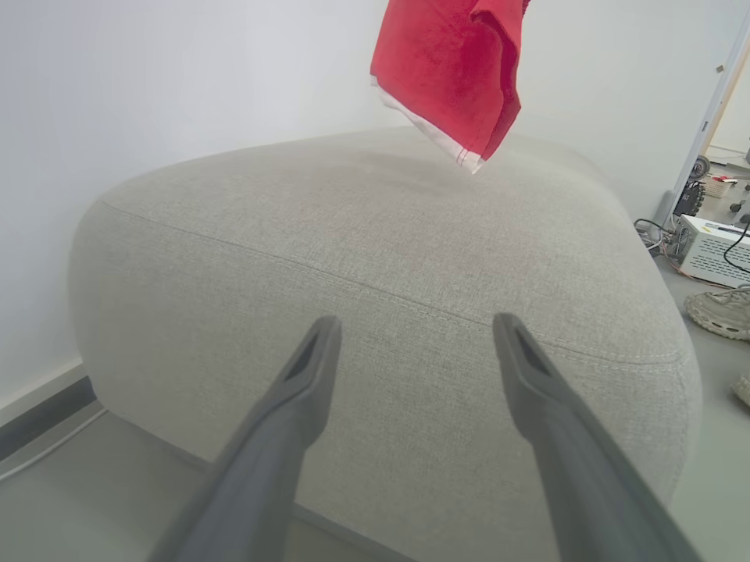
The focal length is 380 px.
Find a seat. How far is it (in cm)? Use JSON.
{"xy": [392, 249], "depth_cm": 27.3}
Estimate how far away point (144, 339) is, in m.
0.300
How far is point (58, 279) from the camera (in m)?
0.435
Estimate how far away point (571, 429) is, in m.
0.068
